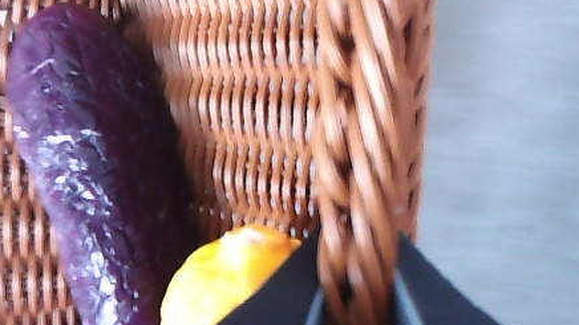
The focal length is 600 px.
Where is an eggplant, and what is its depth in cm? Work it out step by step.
Location: (96, 162)
Endpoints: (51, 7), (157, 316)
Span in the image = √((157 - 51)² + (316 - 7)²) = 327 px
Real span ≈ 10.7 cm
Distance from the camera = focal length × real span / span in the image = 600 × 10.7 / 327 = 19.6 cm
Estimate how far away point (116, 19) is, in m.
0.24
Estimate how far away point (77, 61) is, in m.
0.19
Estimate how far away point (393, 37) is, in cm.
10.2
